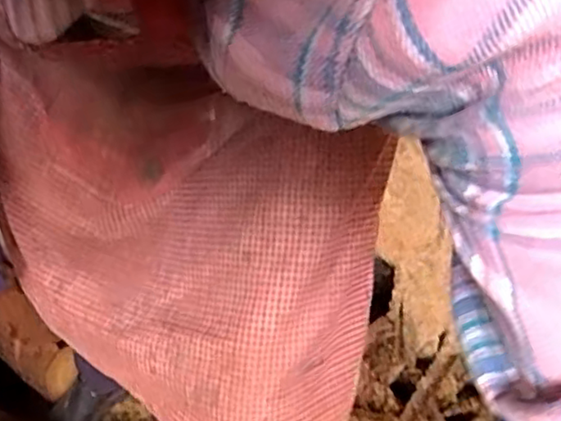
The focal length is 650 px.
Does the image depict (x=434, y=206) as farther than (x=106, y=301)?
Yes

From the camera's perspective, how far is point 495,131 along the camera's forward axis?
156 mm

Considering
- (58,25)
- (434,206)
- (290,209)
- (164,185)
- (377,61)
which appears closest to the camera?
(377,61)

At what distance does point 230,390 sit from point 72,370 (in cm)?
76.0

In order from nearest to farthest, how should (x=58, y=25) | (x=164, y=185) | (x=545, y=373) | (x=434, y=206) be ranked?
(x=545, y=373) < (x=58, y=25) < (x=164, y=185) < (x=434, y=206)

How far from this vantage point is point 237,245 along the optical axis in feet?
1.662

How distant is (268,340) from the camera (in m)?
0.489

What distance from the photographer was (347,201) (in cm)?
49.5

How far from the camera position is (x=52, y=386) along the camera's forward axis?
1175mm

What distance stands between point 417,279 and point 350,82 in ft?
5.063

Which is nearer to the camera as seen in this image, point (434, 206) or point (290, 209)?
point (290, 209)

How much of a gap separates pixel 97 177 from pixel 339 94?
0.460 metres

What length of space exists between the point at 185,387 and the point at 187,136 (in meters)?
0.201

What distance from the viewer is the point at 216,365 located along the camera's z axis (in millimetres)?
498

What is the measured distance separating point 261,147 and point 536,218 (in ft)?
1.153

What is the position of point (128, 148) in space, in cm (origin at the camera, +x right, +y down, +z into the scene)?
(-12.8, -5.2, 56.3)

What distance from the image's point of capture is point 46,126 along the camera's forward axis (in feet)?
1.915

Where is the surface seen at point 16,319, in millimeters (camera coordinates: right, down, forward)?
(-500, 209, 1248)

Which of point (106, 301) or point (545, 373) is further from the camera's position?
point (106, 301)

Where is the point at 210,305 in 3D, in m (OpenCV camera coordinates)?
(-0.055, 0.075, 0.513)

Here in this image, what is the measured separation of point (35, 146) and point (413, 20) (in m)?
0.520

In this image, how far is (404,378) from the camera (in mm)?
1379

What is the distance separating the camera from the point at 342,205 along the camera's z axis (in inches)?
19.47
